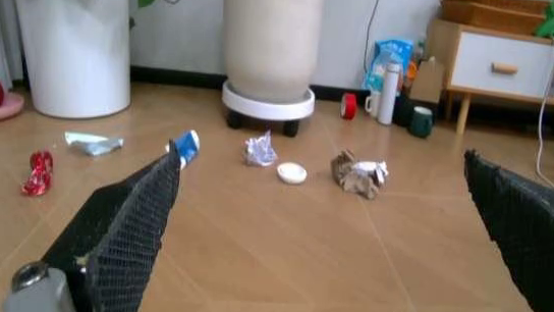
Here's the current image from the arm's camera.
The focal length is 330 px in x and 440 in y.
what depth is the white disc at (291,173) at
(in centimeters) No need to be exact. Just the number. 104
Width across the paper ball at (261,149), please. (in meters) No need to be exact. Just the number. 0.09
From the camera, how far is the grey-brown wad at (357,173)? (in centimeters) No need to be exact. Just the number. 103
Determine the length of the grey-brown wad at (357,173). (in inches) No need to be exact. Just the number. 7
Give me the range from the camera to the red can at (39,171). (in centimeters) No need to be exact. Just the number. 83
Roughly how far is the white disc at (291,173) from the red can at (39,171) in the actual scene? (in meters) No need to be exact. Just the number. 0.69
